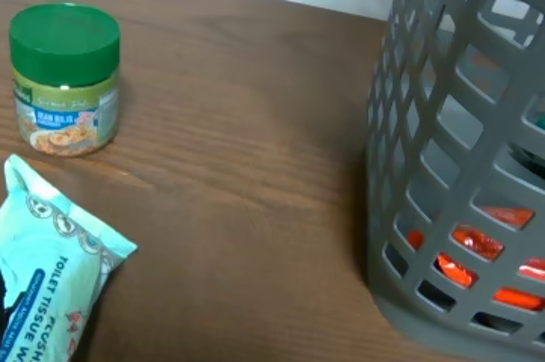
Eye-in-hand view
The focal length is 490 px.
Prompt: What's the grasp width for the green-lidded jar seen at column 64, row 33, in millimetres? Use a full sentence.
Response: The physical width of the green-lidded jar seen at column 64, row 33 comes out to 61 mm.

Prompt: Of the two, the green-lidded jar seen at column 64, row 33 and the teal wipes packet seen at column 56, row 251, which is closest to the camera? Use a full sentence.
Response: From the camera's viewpoint, the closer of the green-lidded jar seen at column 64, row 33 and the teal wipes packet seen at column 56, row 251 is the teal wipes packet.

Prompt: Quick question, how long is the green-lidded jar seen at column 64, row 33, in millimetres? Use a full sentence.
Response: Measured end to end, the green-lidded jar seen at column 64, row 33 is approximately 100 mm.

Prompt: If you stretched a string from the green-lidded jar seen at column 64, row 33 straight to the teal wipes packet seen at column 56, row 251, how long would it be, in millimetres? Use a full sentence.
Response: The teal wipes packet seen at column 56, row 251 lies at a distance from the green-lidded jar seen at column 64, row 33 of about 136 mm.

